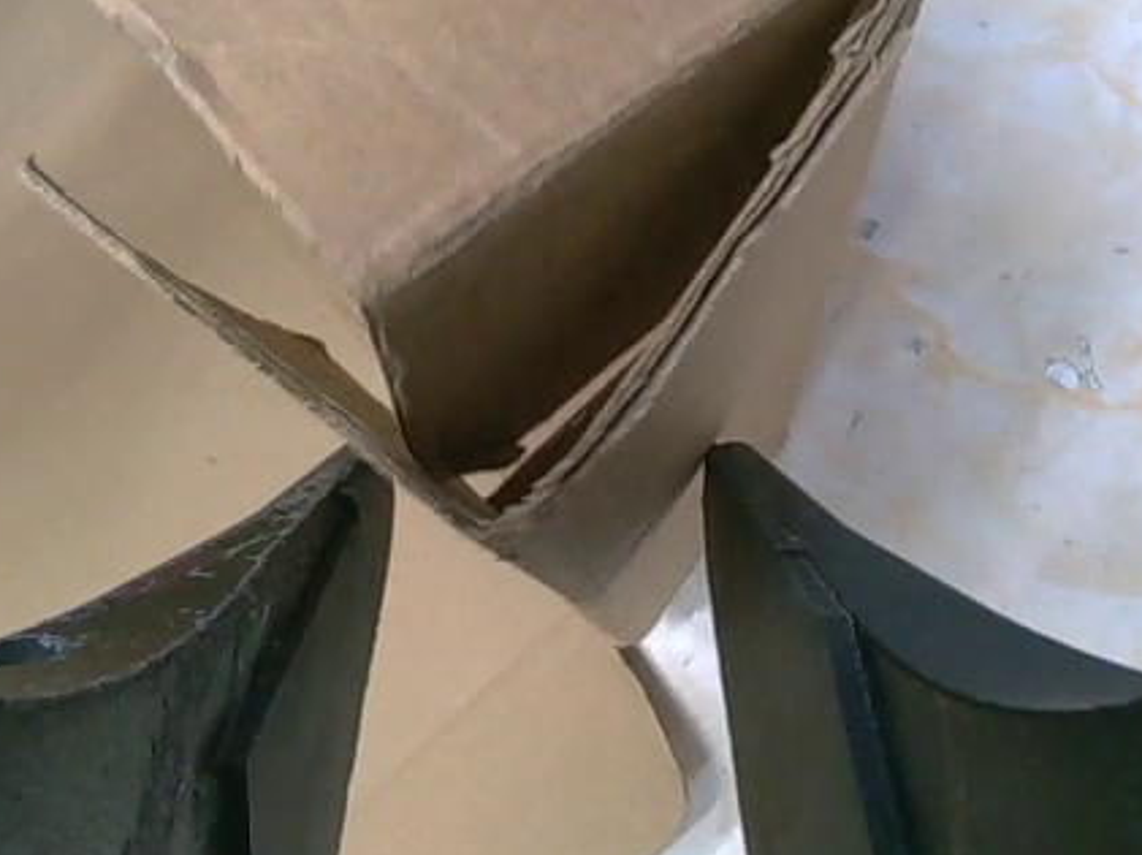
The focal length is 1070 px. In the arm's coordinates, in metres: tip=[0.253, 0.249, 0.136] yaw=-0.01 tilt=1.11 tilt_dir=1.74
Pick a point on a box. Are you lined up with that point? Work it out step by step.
Box: pixel (530, 17)
Spot straight below the gripper: (711, 512)
Gap right in the picture ≈ 0.024 m, after correcting for the viewing angle (in raw pixels, the point is left of the landing spot)
Gap up in the picture ≈ 0.031 m
Picture right, in the arm's axes = (cos(yaw), sin(yaw)) = (cos(-0.01), sin(-0.01)) = (1.000, -0.010)
Picture up, in the arm's axes = (-sin(yaw), cos(yaw)) = (0.010, 1.000)
Move = gap right * picture right + gap up * picture up = 0.024 * (1.000, -0.010) + 0.031 * (0.010, 1.000) = (0.024, 0.031) m
Target = tip + move = (0.253, 0.249) + (0.024, 0.031) = (0.277, 0.280) m
Length of the move = sqrt(0.024^2 + 0.031^2) = 0.039 m
Lined up (within 0.02 m)? 0.039 >= 0.02, so no
